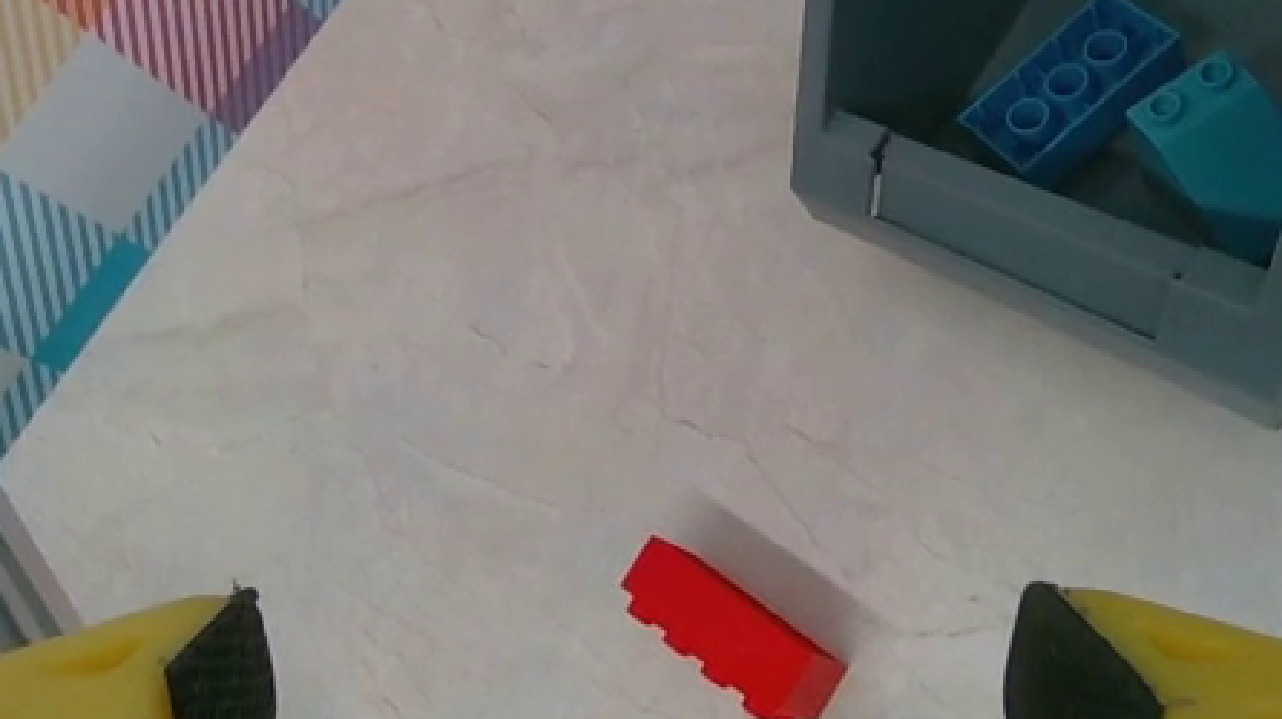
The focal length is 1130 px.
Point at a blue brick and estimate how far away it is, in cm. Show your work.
Location: (1050, 113)
Edges: (1040, 47), (1117, 132)
Span in pixels = sqrt((1117 - 1040)^2 + (132 - 47)^2) = 115 px
Actual span: about 3.7 cm
Distance from the camera = focal length * actual span / span in pixels = 1130 * 3.7 / 115 = 36.4 cm
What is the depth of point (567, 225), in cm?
47.0
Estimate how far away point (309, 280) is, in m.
0.537
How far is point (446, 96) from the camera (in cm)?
54.8
